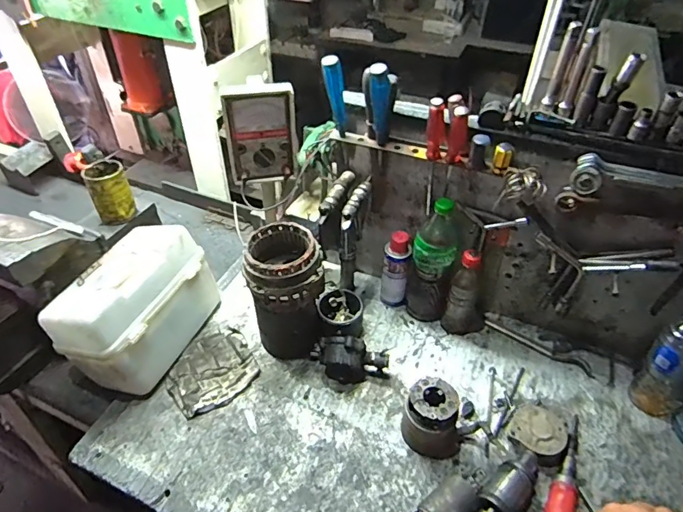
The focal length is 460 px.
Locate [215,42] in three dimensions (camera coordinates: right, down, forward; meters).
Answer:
(-0.398, -0.669, 1.425)

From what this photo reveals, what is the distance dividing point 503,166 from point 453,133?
8.8 cm

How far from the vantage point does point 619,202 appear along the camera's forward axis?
2.222ft

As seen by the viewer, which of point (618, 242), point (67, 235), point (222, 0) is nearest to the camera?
point (618, 242)

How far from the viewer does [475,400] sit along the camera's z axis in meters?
0.797

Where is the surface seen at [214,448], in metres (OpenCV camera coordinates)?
(-0.207, 0.312, 0.736)

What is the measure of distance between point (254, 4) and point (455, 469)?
121.0cm

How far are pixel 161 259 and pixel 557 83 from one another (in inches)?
26.58

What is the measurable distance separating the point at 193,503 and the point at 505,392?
1.772ft

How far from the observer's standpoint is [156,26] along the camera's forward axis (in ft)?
3.480

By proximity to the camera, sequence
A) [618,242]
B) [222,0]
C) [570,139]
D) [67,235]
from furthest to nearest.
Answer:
[222,0] > [67,235] > [618,242] > [570,139]

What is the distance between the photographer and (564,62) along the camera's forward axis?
61.1 centimetres

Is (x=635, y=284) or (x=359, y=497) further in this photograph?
(x=635, y=284)

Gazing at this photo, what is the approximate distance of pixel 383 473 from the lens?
0.711m

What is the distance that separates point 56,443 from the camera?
3.787 ft

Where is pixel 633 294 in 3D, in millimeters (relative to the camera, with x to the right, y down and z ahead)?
(485, 64, 783)

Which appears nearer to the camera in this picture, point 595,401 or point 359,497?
point 359,497

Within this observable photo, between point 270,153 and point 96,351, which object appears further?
point 270,153

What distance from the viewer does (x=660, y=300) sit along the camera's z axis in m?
0.764

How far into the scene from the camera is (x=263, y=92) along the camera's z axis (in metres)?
0.767

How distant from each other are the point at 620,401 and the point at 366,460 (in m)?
0.453

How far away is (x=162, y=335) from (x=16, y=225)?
34.6cm

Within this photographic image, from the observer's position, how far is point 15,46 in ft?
4.350
